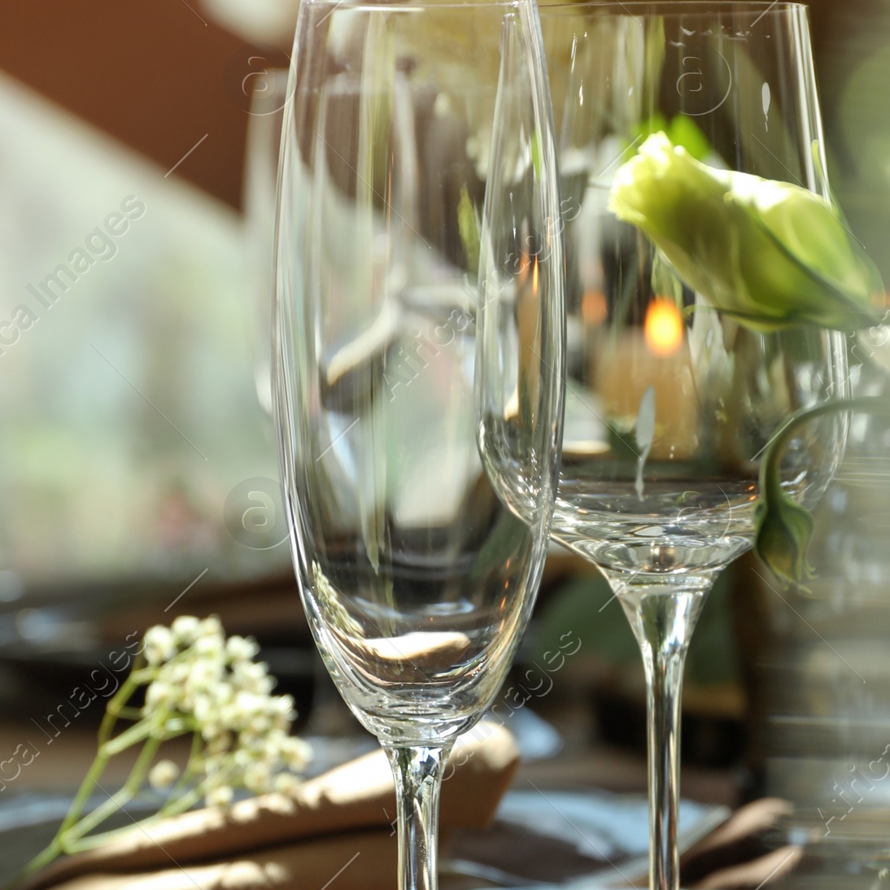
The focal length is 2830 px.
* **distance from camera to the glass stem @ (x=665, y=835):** 56.3 cm.
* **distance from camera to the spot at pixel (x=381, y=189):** 48.3 cm.
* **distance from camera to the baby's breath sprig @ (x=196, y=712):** 63.6 cm.
